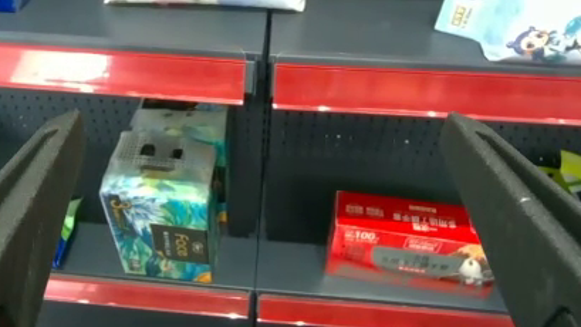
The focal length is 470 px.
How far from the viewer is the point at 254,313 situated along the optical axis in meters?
0.705

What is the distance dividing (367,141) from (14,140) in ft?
2.048

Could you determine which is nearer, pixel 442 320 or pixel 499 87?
pixel 499 87

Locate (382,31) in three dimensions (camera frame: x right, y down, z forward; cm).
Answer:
(8.5, -12.3, 44.7)

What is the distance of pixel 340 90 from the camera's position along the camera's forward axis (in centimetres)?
41.2

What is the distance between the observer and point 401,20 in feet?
1.533

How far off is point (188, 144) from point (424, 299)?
40.0 centimetres

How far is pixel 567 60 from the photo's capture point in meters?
0.418

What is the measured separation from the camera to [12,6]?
1.359ft

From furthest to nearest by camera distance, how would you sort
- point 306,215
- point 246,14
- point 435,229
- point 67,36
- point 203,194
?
point 306,215 → point 435,229 → point 203,194 → point 246,14 → point 67,36

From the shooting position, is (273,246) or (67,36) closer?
(67,36)

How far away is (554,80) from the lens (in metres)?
0.419

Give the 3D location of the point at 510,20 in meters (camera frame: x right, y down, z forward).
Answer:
(0.177, -0.117, 0.403)

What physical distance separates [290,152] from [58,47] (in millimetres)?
452

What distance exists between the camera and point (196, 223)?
0.573 m

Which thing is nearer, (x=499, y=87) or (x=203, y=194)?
(x=499, y=87)

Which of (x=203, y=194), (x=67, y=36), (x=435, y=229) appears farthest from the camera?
(x=435, y=229)

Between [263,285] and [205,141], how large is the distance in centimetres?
22.9

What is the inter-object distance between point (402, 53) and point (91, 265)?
1.686ft

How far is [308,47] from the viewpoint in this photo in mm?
414

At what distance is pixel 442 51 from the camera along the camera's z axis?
0.428 metres

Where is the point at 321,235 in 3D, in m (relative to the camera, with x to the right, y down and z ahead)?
(0.047, 0.114, 0.762)

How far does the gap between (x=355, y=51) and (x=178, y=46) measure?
0.154 metres
